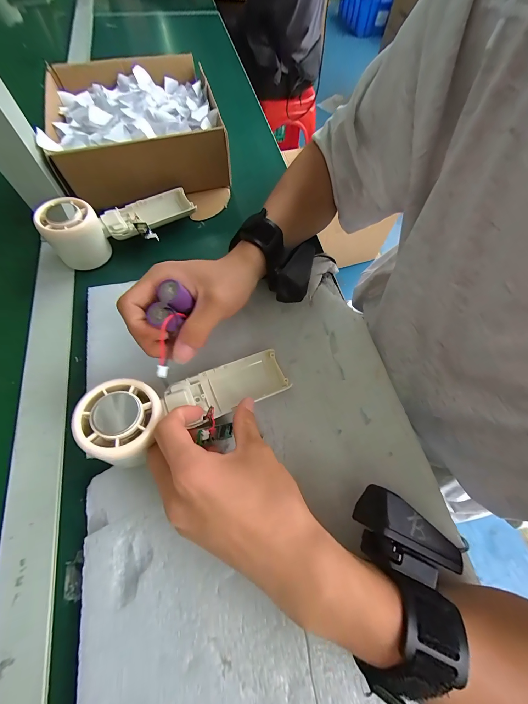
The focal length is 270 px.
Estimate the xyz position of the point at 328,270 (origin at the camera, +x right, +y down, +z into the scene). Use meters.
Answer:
(0.078, -0.098, 0.328)

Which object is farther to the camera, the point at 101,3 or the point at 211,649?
the point at 101,3

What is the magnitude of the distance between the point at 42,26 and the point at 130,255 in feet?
4.129

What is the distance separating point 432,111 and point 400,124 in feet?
0.098

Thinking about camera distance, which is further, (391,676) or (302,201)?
(302,201)

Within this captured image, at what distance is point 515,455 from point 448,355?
3.48 inches

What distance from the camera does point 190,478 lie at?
6.09 inches

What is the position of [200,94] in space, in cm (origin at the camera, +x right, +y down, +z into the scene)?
(-8.9, -35.8, 37.8)

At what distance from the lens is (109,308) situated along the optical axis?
28.8 centimetres

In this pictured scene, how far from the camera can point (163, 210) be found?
0.349 meters

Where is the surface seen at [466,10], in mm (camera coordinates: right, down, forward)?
(123, -208, 165)

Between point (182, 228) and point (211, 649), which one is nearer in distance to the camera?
point (211, 649)

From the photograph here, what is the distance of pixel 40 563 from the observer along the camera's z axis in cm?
20.3

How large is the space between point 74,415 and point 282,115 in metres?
1.368

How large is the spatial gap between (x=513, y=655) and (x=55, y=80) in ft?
2.375

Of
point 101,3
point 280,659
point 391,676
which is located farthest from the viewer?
point 101,3

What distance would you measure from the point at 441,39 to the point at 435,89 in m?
0.024

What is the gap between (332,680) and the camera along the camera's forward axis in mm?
175

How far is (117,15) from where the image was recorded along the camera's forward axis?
2.167ft

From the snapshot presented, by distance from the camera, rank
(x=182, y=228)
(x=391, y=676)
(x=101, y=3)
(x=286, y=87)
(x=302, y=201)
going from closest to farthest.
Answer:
(x=391, y=676) → (x=302, y=201) → (x=182, y=228) → (x=101, y=3) → (x=286, y=87)

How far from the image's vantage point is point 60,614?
191 mm

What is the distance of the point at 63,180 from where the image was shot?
1.052ft

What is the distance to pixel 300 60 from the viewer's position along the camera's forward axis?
0.963 m
